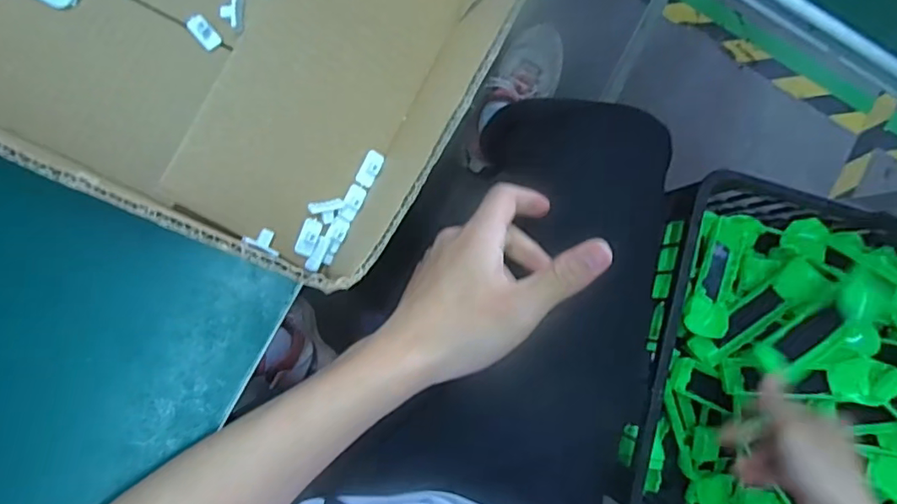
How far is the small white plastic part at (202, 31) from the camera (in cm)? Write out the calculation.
Edges: (190, 16), (218, 48)
Physical size ≈ 2.4 cm
Size in the image = sqrt((218 - 190)^2 + (48 - 16)^2) = 43 px
Focal length ≈ 550 px
Distance from the camera = focal length * physical size / size in the image = 550 * 2.4 / 43 = 30.7 cm
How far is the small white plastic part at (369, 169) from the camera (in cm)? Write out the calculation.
Edges: (378, 152), (361, 186)
Physical size ≈ 2.2 cm
Size in the image = sqrt((378 - 361)^2 + (186 - 152)^2) = 38 px
Distance from the camera = focal length * physical size / size in the image = 550 * 2.2 / 38 = 31.8 cm
